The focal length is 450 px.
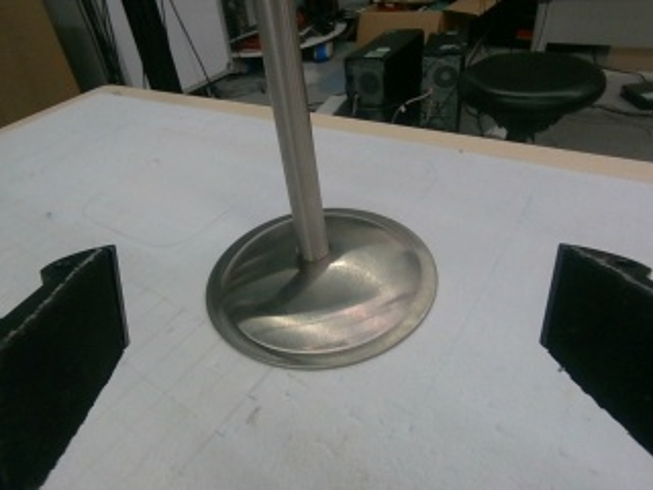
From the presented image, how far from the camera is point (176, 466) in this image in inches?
7.77

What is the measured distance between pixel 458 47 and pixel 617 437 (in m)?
1.685

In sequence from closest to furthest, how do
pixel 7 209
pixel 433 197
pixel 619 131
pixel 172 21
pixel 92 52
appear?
pixel 433 197
pixel 7 209
pixel 619 131
pixel 92 52
pixel 172 21

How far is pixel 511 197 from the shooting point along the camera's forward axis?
13.41 inches

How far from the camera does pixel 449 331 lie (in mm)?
247

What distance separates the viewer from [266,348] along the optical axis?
24.3 centimetres

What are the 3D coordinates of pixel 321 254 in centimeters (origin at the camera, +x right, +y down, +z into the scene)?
(-0.4, 0.6, 27.5)

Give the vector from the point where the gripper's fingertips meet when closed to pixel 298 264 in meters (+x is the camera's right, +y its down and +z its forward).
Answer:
(-0.017, 0.006, 0.174)

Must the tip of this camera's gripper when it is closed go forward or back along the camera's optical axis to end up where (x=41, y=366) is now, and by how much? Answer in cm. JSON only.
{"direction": "back", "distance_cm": 5.0}

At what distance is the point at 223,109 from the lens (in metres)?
0.557

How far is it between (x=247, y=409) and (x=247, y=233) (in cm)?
14.6

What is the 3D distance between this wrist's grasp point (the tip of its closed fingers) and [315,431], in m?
0.124

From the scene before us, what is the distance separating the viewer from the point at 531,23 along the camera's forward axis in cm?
252.5

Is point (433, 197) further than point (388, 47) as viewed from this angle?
No

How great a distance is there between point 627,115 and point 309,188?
78.90 inches

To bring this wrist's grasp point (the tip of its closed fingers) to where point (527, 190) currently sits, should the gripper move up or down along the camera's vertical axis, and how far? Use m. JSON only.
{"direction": "up", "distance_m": 0.047}

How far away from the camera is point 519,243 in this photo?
0.980 feet

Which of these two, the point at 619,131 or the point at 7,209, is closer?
the point at 7,209

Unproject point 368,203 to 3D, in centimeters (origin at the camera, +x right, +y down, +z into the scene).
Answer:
(3.2, -3.3, 35.3)

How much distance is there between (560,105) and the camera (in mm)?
1003

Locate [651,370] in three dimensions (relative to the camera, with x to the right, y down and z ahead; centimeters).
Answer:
(4.6, 1.8, 6.7)

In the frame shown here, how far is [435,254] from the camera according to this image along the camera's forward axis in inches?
11.71

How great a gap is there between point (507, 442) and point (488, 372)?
0.035 m

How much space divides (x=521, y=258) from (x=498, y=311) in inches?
1.96

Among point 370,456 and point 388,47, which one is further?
point 388,47

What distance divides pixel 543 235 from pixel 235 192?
0.789 feet

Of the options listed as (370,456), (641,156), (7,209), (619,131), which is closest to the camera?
(370,456)
